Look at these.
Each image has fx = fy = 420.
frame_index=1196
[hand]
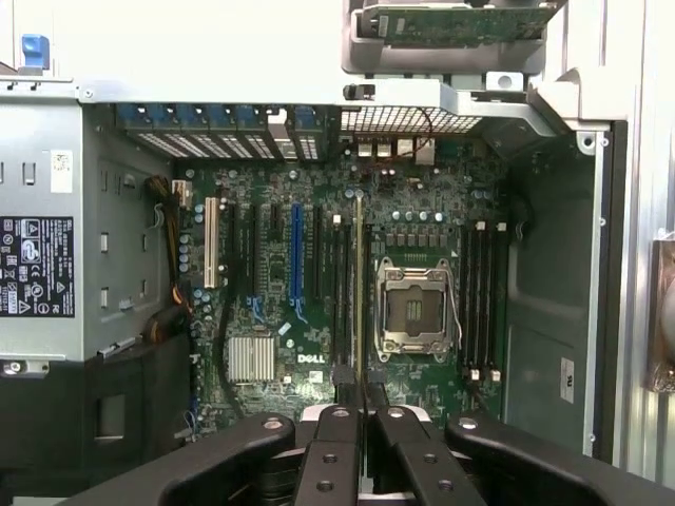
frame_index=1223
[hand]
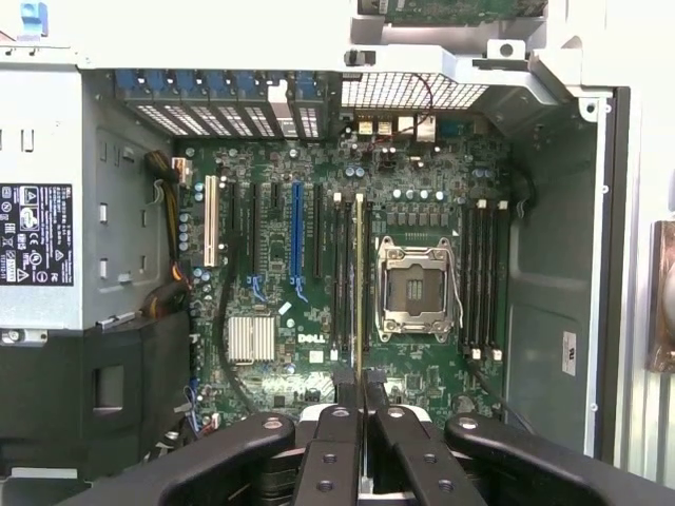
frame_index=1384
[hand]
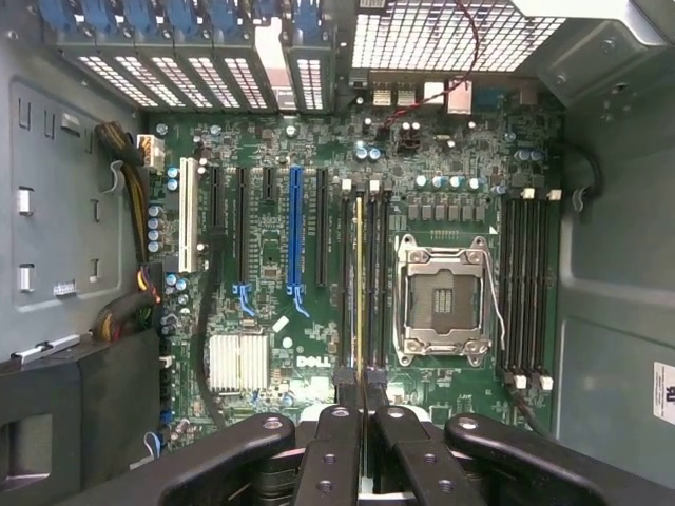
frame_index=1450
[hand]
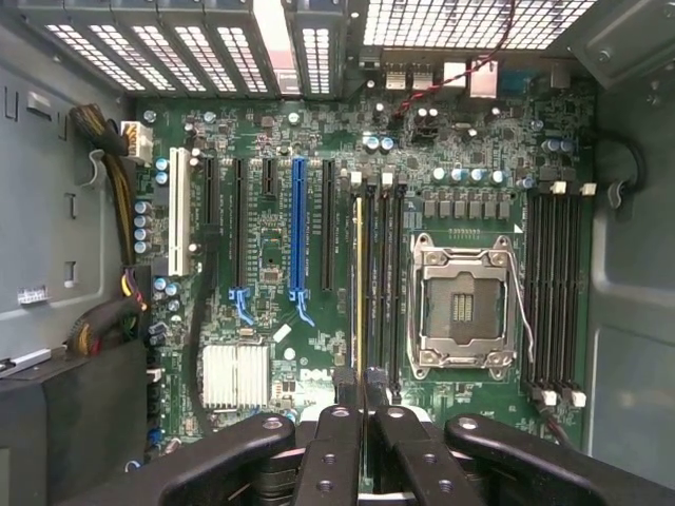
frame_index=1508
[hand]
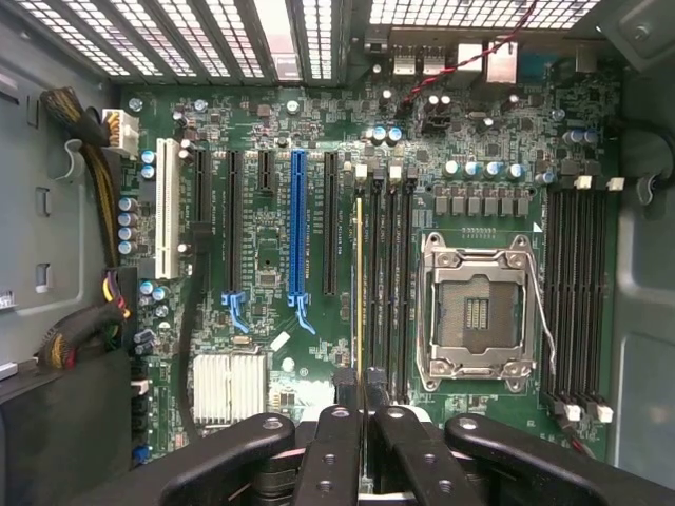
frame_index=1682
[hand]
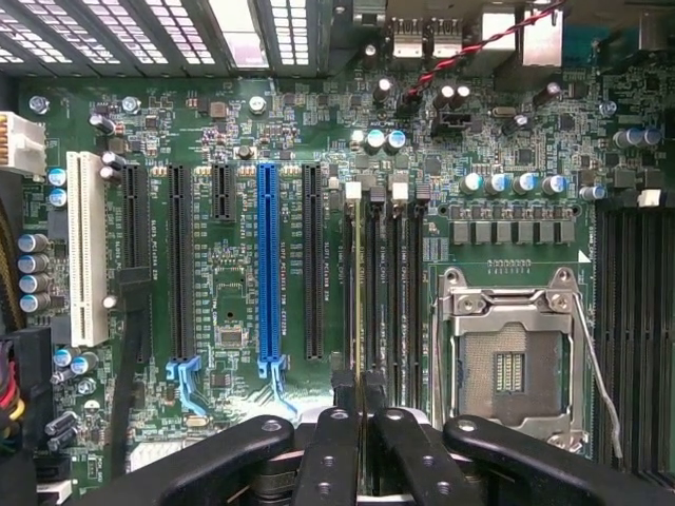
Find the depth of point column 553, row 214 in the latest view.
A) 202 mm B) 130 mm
A)
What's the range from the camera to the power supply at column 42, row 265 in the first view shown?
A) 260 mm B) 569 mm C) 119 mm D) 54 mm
A)
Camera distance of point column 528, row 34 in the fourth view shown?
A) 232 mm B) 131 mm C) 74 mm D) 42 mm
A)
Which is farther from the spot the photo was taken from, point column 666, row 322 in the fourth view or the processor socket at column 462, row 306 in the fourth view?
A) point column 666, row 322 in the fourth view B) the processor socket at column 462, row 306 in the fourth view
B)
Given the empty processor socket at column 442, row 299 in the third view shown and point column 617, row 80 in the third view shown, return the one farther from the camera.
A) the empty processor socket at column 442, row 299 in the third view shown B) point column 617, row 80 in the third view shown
A)
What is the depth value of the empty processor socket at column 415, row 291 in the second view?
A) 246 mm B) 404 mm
B)
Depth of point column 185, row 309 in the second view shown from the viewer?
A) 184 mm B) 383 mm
B)
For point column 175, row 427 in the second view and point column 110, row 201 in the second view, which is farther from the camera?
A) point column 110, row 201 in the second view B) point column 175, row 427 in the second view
B)
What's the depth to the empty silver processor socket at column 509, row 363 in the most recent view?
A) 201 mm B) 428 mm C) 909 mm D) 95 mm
A)
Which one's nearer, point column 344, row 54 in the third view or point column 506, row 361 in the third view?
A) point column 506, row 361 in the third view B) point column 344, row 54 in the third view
B)
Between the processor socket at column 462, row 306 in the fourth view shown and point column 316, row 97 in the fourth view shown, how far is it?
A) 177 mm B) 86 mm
A)
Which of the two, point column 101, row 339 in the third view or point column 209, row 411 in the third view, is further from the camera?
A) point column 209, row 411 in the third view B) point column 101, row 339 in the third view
A)
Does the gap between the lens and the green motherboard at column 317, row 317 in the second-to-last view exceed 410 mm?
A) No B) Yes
A)
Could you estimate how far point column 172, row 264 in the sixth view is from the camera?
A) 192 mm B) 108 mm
A)
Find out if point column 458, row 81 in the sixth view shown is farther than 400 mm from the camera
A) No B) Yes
A)
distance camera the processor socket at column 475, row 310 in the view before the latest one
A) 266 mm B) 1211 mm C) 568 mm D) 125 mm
A)
